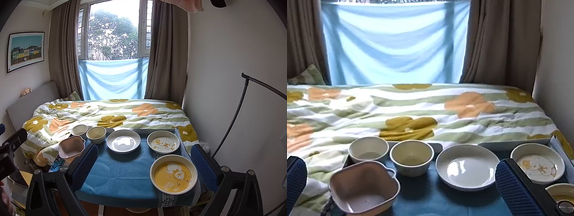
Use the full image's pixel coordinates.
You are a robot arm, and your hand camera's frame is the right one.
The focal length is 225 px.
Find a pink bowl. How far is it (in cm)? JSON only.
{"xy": [364, 193], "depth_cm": 51.8}
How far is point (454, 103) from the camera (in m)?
1.289
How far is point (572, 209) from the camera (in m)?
0.060
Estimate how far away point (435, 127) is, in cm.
109.6
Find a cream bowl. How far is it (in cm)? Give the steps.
Position in the image: (412, 157)
Edges: (390, 158), (432, 158)
Apparent size = 432 - 390 = 42 px
True size ~ 11.3 cm
Depth = focal length * true size / apparent size = 225 * 11.3 / 42 = 60.5 cm
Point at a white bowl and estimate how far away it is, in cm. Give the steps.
Position in the image: (369, 150)
Edges: (347, 150), (389, 149)
Apparent size = sqrt((389 - 347)**2 + (150 - 149)**2) = 42 px
True size ~ 11.7 cm
Depth = focal length * true size / apparent size = 225 * 11.7 / 42 = 62.7 cm
